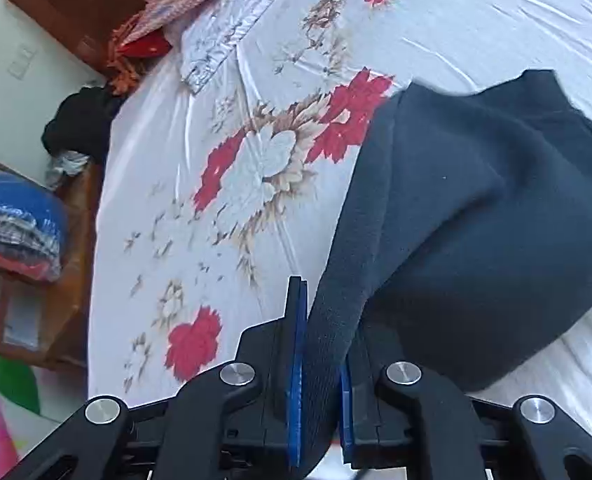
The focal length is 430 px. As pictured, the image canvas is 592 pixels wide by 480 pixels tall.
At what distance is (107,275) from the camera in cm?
74.6

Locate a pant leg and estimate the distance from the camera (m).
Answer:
(494, 220), 0.141 m

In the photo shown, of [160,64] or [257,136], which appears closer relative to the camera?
[257,136]

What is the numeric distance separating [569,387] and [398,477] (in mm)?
122

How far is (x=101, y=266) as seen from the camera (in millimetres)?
795

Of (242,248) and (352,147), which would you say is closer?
(352,147)

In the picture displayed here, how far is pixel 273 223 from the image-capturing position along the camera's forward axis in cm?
44.2

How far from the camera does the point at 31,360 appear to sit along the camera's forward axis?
1066 millimetres

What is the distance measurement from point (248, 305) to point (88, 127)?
122.0cm

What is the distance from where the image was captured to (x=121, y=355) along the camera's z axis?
0.584 m

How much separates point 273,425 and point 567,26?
1.155ft

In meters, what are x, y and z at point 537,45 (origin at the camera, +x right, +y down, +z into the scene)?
(0.194, -0.151, 0.281)

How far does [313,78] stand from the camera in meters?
0.500

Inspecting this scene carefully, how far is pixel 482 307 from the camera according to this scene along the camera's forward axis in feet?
0.433

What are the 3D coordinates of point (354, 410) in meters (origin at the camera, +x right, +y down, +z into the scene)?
(0.010, 0.032, 0.075)

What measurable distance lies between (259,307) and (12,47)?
182.1 cm

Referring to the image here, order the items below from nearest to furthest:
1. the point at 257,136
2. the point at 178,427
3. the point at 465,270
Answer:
the point at 178,427 < the point at 465,270 < the point at 257,136

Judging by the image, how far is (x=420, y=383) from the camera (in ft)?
0.248
